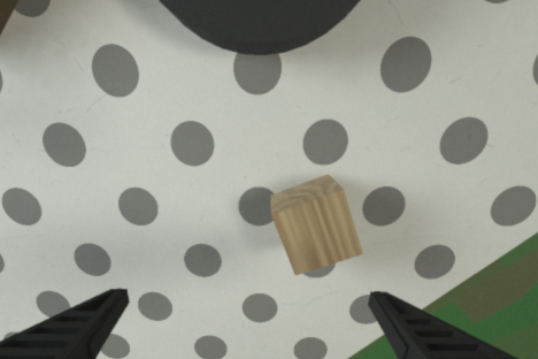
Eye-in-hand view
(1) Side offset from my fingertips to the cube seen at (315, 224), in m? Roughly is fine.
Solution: right by 0.03 metres
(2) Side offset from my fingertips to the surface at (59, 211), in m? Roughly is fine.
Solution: left by 0.11 metres
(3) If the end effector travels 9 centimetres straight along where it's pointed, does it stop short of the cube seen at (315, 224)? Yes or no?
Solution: no
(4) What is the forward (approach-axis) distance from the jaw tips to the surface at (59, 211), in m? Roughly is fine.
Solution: approx. 0.08 metres
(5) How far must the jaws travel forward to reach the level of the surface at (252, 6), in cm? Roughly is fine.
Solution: approx. 5 centimetres
